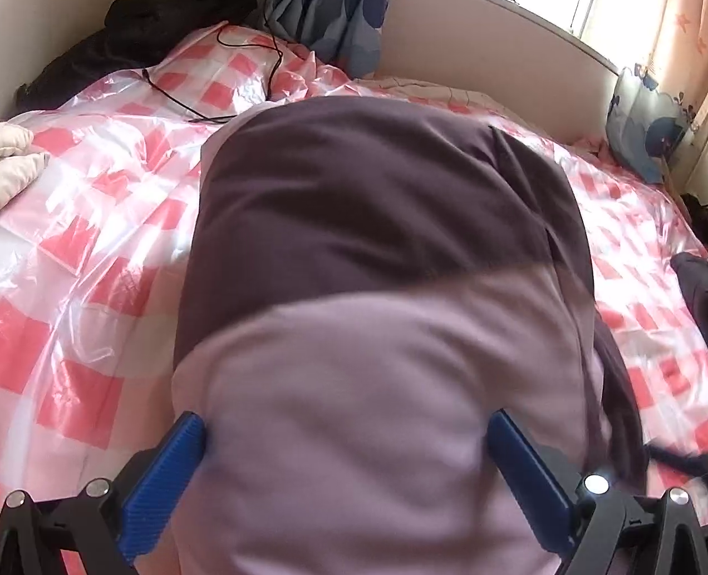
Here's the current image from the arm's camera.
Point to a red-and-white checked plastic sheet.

(67, 259)

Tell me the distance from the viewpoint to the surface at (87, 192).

27.6 cm

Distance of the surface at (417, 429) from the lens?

10.1 cm

